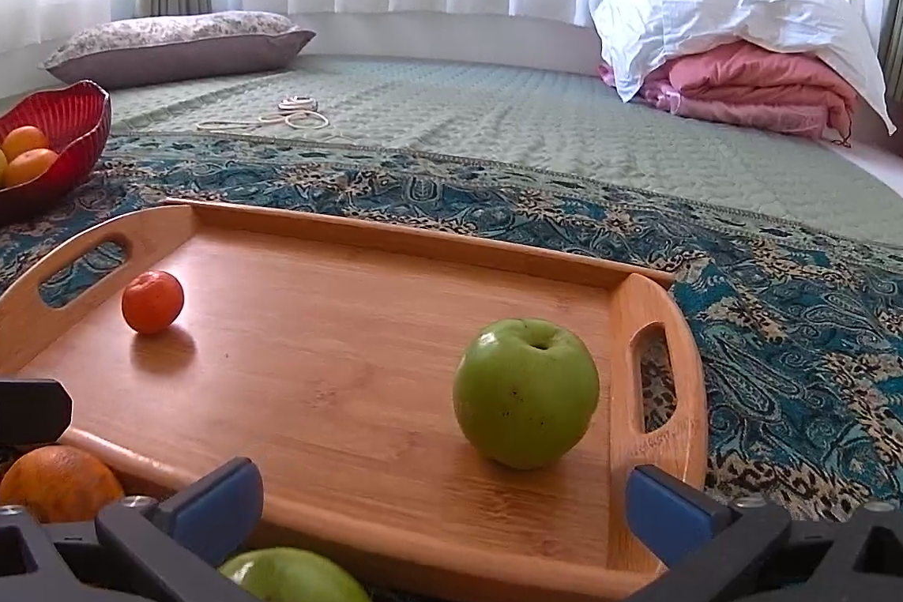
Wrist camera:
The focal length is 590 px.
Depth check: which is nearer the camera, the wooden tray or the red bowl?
The wooden tray.
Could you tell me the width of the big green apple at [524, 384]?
5.4 cm.
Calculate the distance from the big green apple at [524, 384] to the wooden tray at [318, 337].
13.8 cm.
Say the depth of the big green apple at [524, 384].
21.0 cm.
